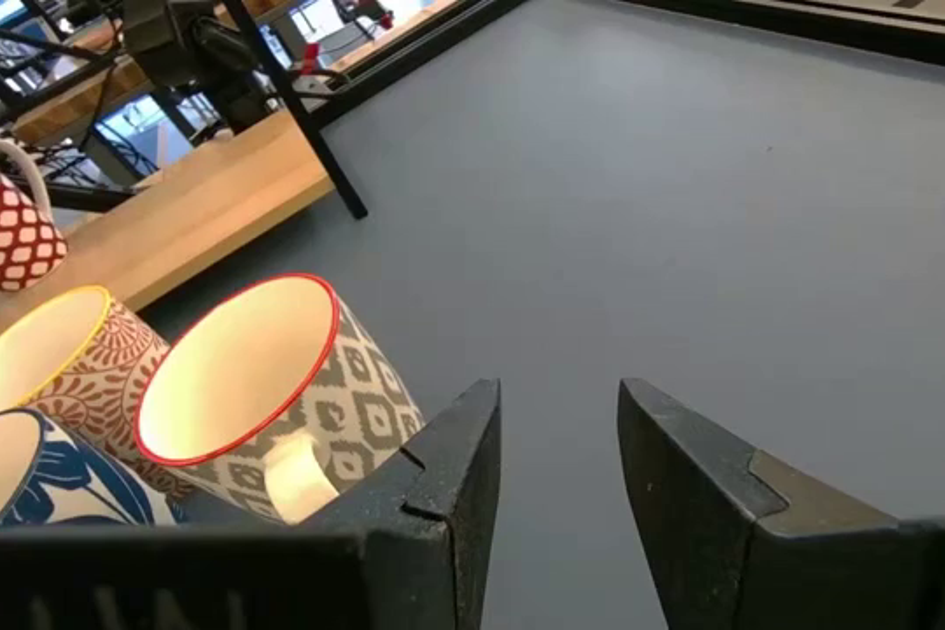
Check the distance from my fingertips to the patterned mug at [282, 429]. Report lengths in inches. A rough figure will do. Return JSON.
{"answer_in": 4}

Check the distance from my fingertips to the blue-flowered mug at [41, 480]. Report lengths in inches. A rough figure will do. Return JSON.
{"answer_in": 9}

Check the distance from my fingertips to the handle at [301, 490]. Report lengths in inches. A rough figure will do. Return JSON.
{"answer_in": 4}

